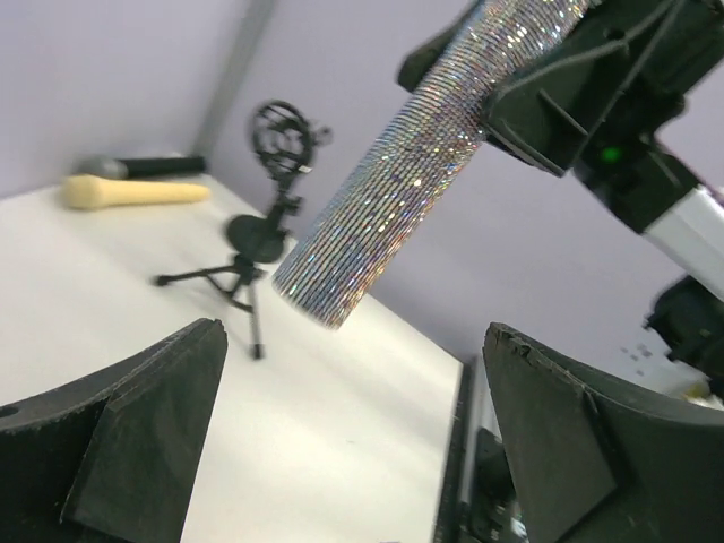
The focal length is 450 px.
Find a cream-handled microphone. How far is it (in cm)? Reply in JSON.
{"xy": [88, 192], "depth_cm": 61.0}
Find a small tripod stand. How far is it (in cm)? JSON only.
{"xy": [285, 141], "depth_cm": 56.0}
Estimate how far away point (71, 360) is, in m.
0.470
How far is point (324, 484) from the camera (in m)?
0.528
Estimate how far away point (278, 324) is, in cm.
68.0
